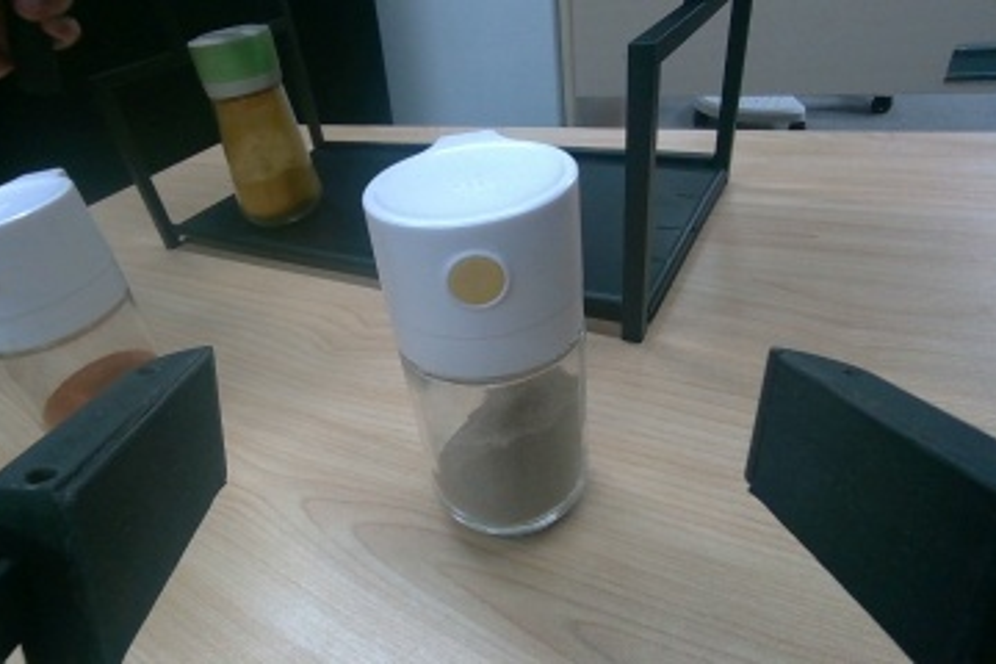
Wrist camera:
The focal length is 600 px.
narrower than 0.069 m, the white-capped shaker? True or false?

true

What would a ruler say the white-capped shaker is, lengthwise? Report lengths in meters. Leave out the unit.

0.14

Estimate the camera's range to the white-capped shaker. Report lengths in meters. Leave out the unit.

0.16

